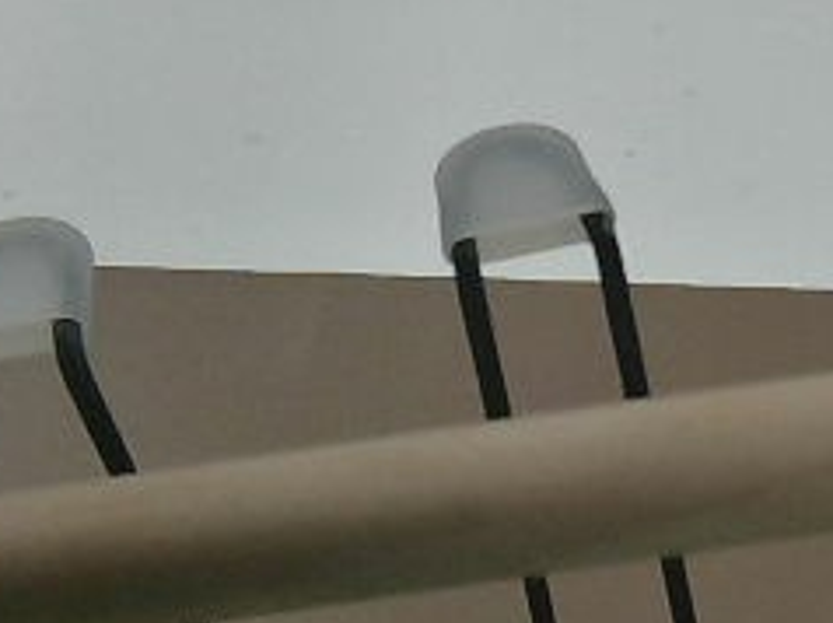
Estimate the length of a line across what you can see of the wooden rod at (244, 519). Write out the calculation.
Actual size ≈ 1.4 cm
Endpoints: (236, 459), (259, 615)
Size in pixels = sqrt((259 - 236)^2 + (615 - 459)^2) = 158 px
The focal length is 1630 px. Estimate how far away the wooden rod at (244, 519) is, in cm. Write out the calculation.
Depth = focal length * actual size / size in pixels = 1630 * 1.4 / 158 = 14.4 cm
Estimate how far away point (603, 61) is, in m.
0.664
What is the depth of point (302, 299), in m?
0.423
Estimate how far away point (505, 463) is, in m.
0.138
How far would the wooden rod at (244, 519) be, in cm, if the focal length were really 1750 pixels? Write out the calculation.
Depth = focal length * actual size / size in pixels = 1750 * 1.4 / 158 = 15.5 cm
